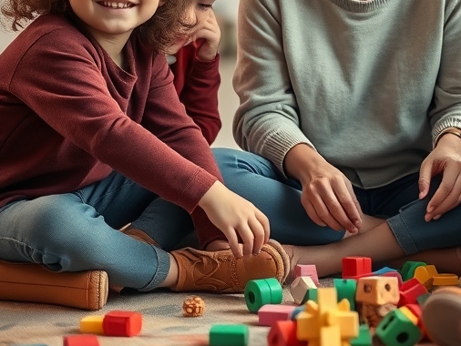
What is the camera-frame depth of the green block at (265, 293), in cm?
127.1
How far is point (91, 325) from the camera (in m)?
1.179
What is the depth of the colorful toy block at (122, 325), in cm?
116.5
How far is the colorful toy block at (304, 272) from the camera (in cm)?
136.3
